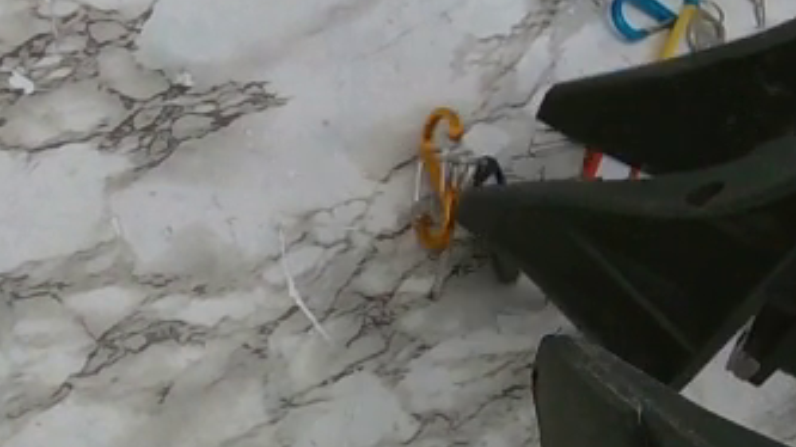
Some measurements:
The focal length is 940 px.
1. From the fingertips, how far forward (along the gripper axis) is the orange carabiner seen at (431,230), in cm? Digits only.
14.3
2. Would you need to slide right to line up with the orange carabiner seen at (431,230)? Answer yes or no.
Yes
